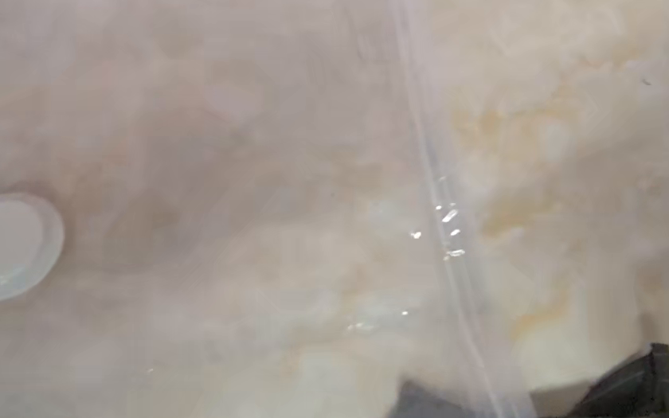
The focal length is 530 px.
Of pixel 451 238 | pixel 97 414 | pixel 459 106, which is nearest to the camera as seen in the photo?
pixel 97 414

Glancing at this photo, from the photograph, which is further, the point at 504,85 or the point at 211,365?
the point at 504,85

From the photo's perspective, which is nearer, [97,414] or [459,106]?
[97,414]

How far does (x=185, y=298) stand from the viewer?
0.980 ft

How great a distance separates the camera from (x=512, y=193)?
1.053 ft

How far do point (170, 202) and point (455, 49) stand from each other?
204 millimetres

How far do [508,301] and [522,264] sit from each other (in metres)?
0.022

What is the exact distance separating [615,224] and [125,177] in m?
0.292

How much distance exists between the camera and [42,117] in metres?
0.328

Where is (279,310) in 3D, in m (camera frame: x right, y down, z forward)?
(-0.029, 0.050, 0.298)

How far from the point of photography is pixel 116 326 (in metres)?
0.294

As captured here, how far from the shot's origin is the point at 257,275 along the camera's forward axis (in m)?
0.303

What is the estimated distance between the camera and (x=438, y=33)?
353 millimetres

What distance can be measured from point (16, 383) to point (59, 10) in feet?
0.702

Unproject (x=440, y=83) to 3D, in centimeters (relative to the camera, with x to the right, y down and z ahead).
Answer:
(7.0, -7.7, 34.1)

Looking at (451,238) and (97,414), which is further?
(451,238)

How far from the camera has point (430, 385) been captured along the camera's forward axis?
0.947 feet

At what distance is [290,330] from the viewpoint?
0.295m

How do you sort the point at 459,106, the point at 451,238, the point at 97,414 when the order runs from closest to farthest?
the point at 97,414 < the point at 451,238 < the point at 459,106

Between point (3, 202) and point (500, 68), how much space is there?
0.310m

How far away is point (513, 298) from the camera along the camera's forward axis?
0.303 metres

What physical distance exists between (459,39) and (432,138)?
0.074m

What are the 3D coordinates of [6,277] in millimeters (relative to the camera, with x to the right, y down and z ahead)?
(-173, 32, 300)
